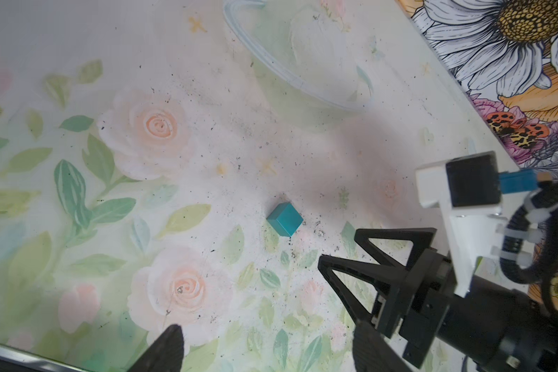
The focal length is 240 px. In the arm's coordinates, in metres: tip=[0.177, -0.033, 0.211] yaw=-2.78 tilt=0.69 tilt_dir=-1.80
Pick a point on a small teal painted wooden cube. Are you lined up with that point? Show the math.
Small teal painted wooden cube: at (284, 219)
Spot straight below the gripper: (195, 266)
Offset right in the picture ≈ 0.102 m
Offset up in the picture ≈ 0.051 m
Picture right, in the arm's axes = (cos(yaw), sin(yaw)) = (cos(-2.78), sin(-2.78)) = (-0.935, -0.354)
Picture up, in the arm's axes = (-sin(yaw), cos(yaw)) = (0.354, -0.935)
Move = offset right × picture right + offset up × picture up = 0.102 × (-0.935, -0.354) + 0.051 × (0.354, -0.935) = (-0.077, -0.084) m
Target = tip + move = (0.177, -0.033) + (-0.077, -0.084) = (0.100, -0.117) m
Distance to move = √((-0.077)² + (-0.084)²) = 0.114 m
Lined up (within 0.02 m)? 0.114 ≥ 0.02, so no
